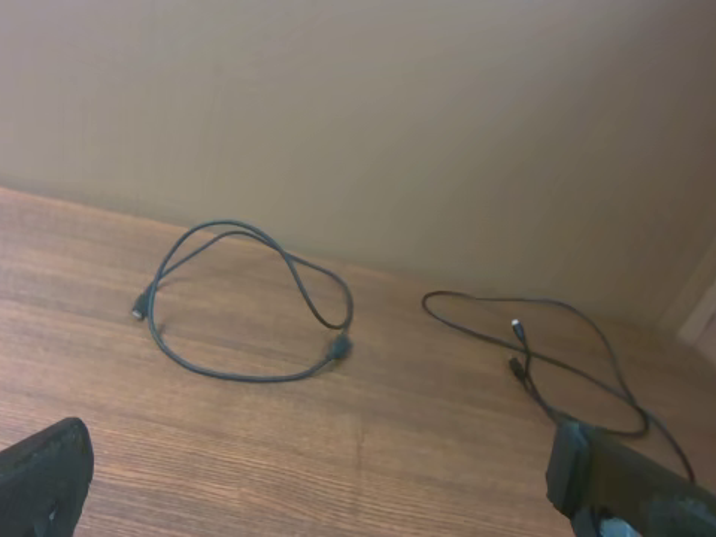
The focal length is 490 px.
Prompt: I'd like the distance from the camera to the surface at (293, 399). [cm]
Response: That's 37.5 cm.

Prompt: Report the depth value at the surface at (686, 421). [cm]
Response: About 49.7 cm from the camera.

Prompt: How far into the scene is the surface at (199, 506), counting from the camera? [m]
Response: Close to 0.274 m.

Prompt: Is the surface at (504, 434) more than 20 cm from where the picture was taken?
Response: Yes

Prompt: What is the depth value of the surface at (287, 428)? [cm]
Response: It's 34.6 cm away.

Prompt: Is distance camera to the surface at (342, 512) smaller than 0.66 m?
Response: Yes

